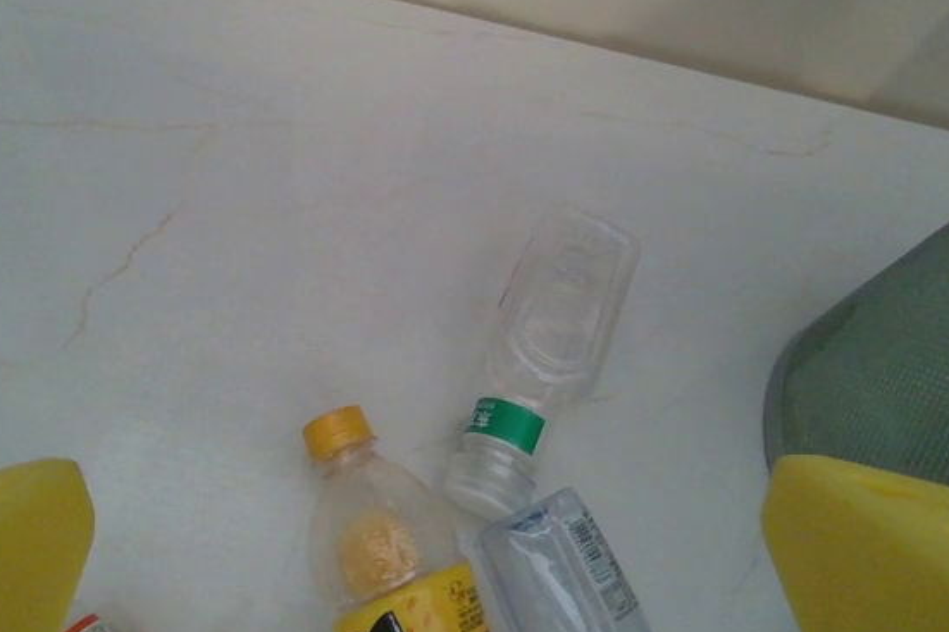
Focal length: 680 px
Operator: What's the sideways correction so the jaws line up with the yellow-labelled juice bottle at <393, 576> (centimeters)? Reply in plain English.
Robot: The lateral move that lines the hand up with the yellow-labelled juice bottle at <393, 576> is 1.2 cm left.
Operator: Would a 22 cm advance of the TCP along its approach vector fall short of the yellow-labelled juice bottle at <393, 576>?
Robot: no
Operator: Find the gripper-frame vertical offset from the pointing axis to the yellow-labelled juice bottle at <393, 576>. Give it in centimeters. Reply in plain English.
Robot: Measured in the wrist cam image, the yellow-labelled juice bottle at <393, 576>'s vertical distance from the end effector's aim line is 16.7 cm down.
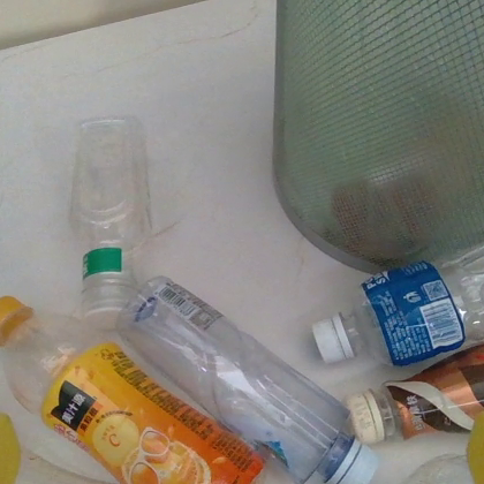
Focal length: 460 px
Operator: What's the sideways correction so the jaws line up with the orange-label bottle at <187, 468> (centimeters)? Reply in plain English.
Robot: The lateral move that lines the hand up with the orange-label bottle at <187, 468> is 2.8 cm left.
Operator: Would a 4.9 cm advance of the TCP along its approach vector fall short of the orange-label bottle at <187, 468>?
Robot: yes
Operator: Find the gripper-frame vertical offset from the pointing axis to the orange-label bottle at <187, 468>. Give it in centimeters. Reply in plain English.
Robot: Measured in the wrist cam image, the orange-label bottle at <187, 468>'s vertical distance from the end effector's aim line is 12.6 cm down.
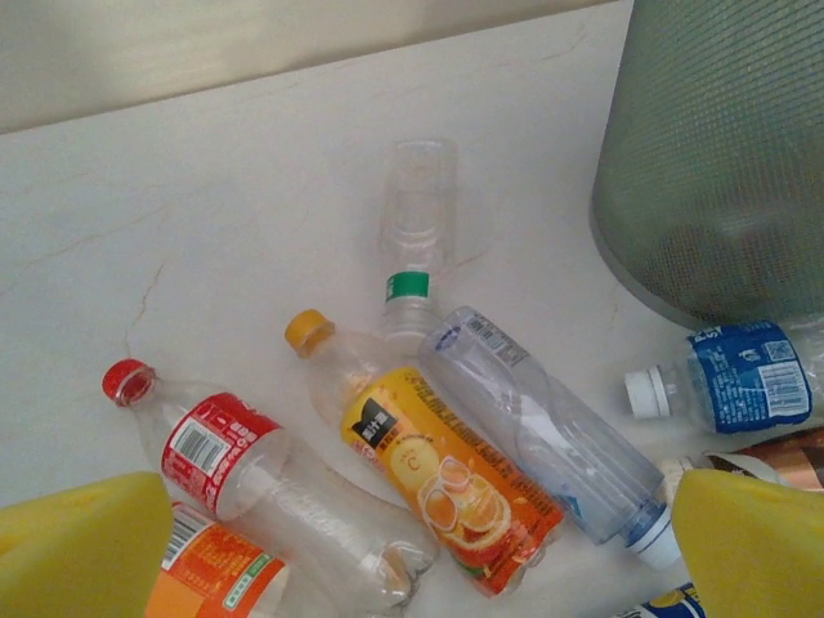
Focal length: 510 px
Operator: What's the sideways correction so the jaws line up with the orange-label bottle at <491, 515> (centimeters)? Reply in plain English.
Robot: The lateral move that lines the hand up with the orange-label bottle at <491, 515> is 3.7 cm right.
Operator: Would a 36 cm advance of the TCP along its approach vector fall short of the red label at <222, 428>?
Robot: no
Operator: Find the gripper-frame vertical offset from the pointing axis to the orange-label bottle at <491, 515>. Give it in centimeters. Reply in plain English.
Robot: Measured in the wrist cam image, the orange-label bottle at <491, 515>'s vertical distance from the end effector's aim line is 13.2 cm down.
